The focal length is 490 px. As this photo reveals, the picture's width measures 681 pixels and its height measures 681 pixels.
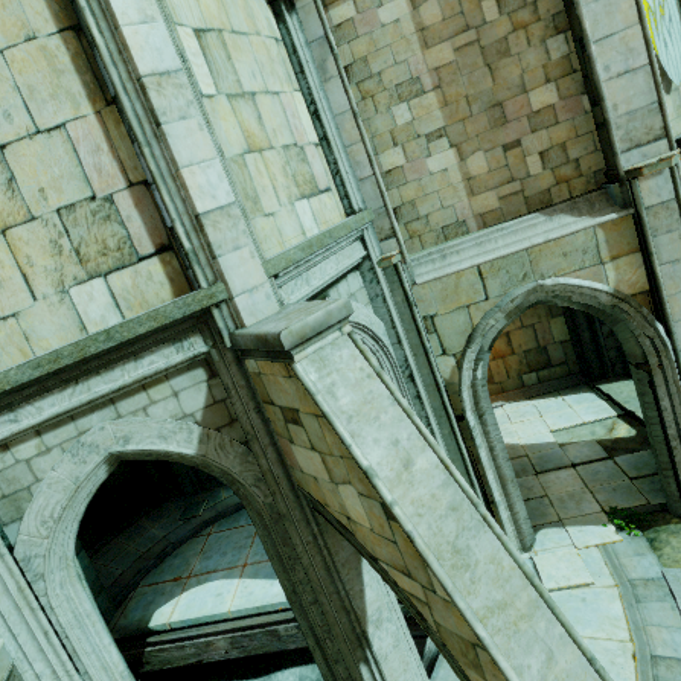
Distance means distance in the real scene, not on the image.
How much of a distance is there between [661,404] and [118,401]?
28.3 feet

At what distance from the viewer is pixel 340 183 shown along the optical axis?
7.89 meters

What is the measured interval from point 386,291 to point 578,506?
6.19m

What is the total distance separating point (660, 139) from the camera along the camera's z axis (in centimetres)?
763

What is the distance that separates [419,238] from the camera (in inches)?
347

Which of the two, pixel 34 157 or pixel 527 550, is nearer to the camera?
pixel 34 157

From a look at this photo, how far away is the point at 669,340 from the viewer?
8.51m

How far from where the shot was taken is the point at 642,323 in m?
8.52

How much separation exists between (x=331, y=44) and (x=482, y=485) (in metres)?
8.14

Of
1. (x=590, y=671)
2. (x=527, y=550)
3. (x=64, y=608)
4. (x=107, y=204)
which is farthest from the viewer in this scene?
(x=527, y=550)

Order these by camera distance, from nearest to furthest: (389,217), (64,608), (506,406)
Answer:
(64,608) → (389,217) → (506,406)

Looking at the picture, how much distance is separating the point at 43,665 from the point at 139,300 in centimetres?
423

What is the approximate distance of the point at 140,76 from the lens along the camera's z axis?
447cm

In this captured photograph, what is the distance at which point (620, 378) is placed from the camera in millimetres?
14318

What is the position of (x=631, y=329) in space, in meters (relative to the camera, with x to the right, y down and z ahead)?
(4.69, -0.21, 8.55)

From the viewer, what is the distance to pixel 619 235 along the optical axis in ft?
26.6

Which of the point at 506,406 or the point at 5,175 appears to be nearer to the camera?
the point at 5,175

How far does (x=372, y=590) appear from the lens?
6.50 metres

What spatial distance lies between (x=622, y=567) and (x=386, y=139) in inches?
328

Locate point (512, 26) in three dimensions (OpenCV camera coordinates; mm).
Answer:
(2665, -4945, 7697)

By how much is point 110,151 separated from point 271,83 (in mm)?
3031

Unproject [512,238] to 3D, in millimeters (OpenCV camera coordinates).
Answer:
(2810, -1726, 8376)

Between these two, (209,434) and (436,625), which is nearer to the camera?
(436,625)
